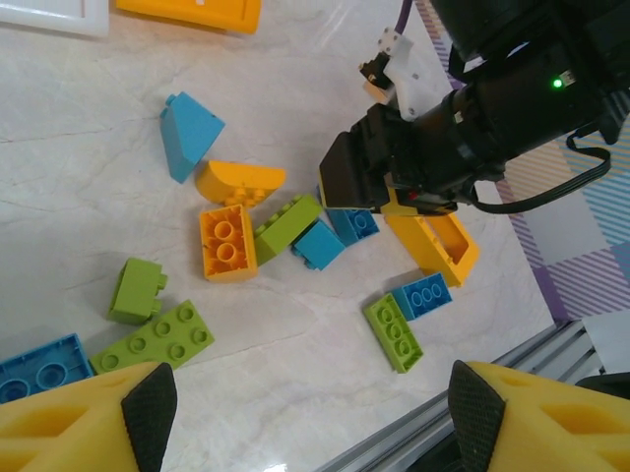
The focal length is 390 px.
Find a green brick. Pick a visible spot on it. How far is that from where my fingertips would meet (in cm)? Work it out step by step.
Where the fingertips would meet: pixel (312, 383), depth ≈ 9.3 cm
Green brick: pixel (390, 326), depth ≈ 34.0 cm
Ahead = object depth − fingertip depth = 34.0 − 9.3 = 24.7 cm
Right of the fingertips ≈ 7.0 cm
Down from the fingertips ≈ 4.4 cm
Distance = √(ahead² + right² + down²) = √(24.7² + 7.0² + 4.4²) = 26.0 cm
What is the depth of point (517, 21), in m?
0.201
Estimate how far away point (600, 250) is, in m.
0.546
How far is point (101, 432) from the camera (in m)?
0.063
